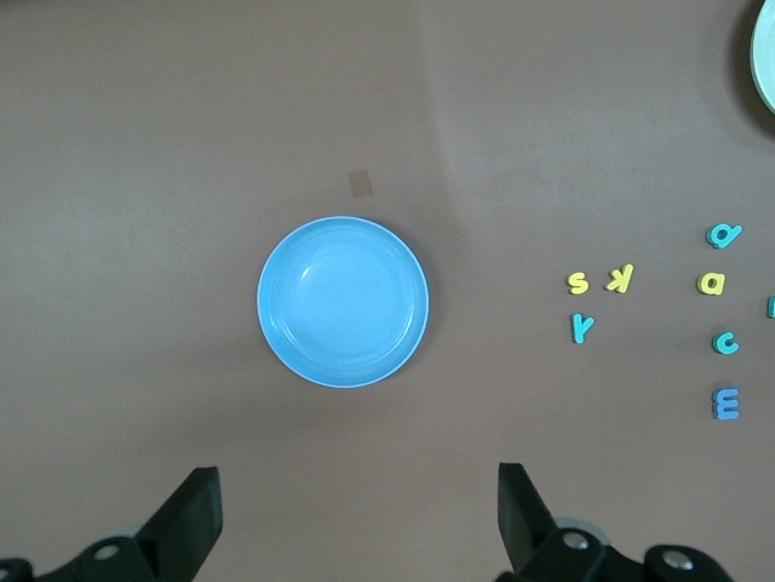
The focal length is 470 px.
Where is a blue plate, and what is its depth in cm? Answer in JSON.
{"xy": [343, 287], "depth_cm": 55.5}
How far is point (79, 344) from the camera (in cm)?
58.7
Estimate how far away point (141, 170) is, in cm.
55.7
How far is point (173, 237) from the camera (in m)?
0.56
